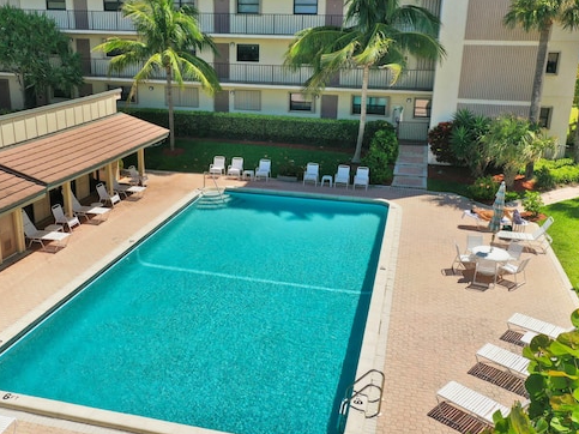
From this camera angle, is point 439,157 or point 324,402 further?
point 439,157

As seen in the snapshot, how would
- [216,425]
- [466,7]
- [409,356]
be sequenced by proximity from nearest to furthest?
[216,425]
[409,356]
[466,7]

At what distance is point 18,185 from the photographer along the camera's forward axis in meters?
17.9

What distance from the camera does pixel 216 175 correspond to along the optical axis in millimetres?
29052

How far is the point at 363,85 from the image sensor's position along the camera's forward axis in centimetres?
2830

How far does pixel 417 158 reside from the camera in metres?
30.4

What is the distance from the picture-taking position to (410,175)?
94.1ft

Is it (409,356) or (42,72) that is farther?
(42,72)

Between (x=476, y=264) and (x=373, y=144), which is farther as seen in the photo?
(x=373, y=144)

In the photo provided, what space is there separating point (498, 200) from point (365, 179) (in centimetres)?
777

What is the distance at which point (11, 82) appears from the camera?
37.9 m

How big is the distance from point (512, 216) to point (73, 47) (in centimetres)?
2809

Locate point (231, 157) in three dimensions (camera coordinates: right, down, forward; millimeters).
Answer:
(-3037, -3130, 30866)

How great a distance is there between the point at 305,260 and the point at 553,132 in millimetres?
17375

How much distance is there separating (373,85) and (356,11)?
649cm

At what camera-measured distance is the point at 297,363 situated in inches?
539

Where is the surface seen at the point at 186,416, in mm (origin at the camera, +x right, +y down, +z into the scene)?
(-2051, 3964, 11716)

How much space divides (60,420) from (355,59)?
19646 millimetres

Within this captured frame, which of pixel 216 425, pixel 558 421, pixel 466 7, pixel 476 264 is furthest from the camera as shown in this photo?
pixel 466 7

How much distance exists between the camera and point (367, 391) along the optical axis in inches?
482

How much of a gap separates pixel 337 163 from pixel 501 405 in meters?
19.2

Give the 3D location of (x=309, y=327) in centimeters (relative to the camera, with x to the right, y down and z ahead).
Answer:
(52, 286, 1529)

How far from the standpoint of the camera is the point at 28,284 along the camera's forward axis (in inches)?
655
